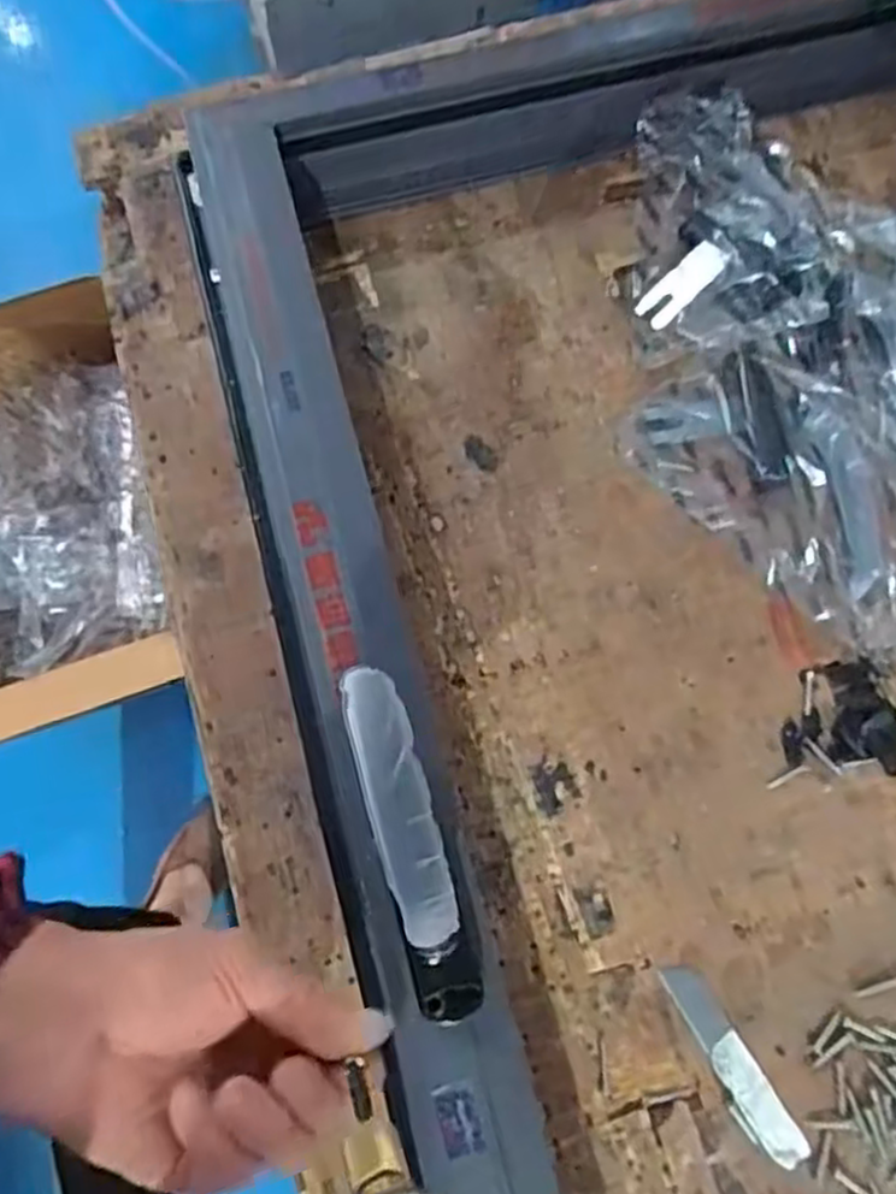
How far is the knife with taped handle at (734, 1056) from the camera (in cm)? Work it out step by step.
Opposite edges: (668, 967), (796, 1168)
Physical span ≈ 11.9 cm
Span in pixels = √((796 - 668)² + (1168 - 967)²) = 238 px
Focal length ≈ 880 px
Depth = focal length × physical span / span in pixels = 880 × 11.9 / 238 = 44.0 cm
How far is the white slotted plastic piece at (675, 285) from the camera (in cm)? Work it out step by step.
Opposite edges: (647, 319), (720, 248)
Physical span ≈ 6.2 cm
Span in pixels = √((720 - 647)² + (319 - 248)²) = 102 px
Depth = focal length × physical span / span in pixels = 880 × 6.2 / 102 = 53.5 cm
